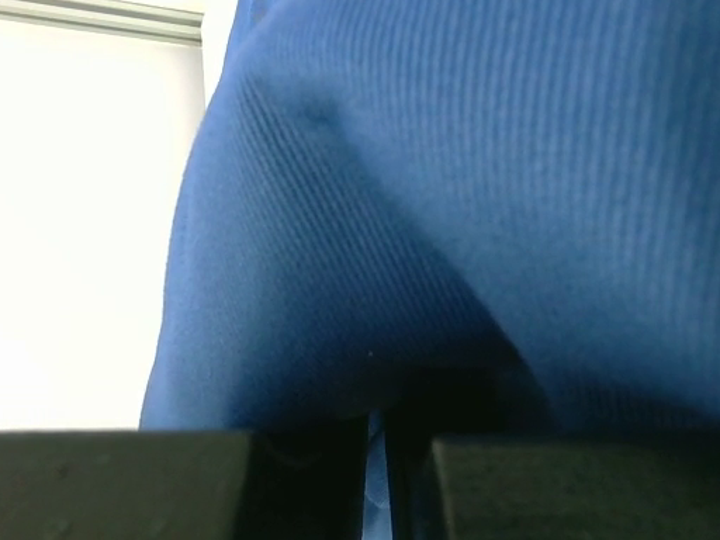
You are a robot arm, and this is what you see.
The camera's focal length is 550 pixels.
depth order the cloth located at (526, 146) vs the spot at pixel (197, 55) - farther:
spot at pixel (197, 55)
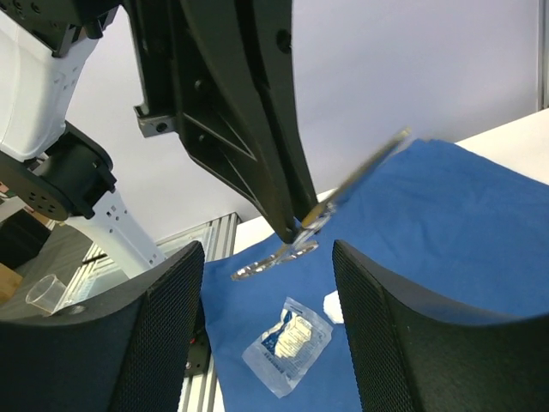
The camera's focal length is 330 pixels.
depth order the spot at pixel (357, 216) vs the scissors located at (316, 221) - farther:
spot at pixel (357, 216)
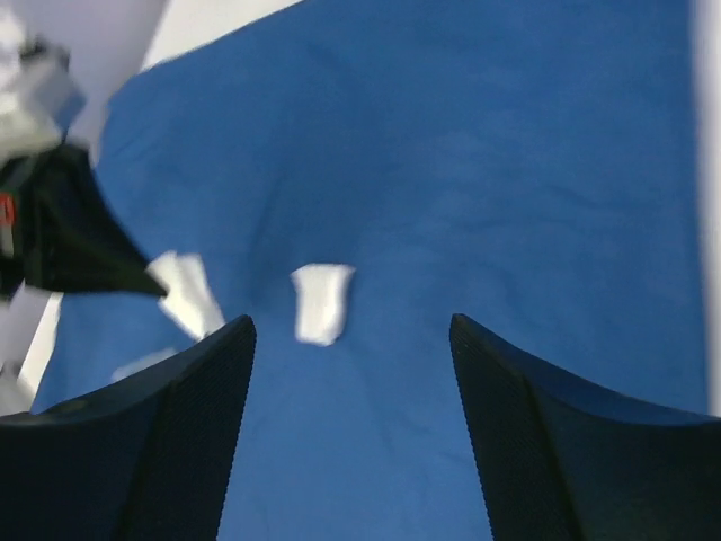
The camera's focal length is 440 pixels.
depth order the spot at pixel (328, 251) vs the spot at pixel (701, 82) - farther:
spot at pixel (328, 251)
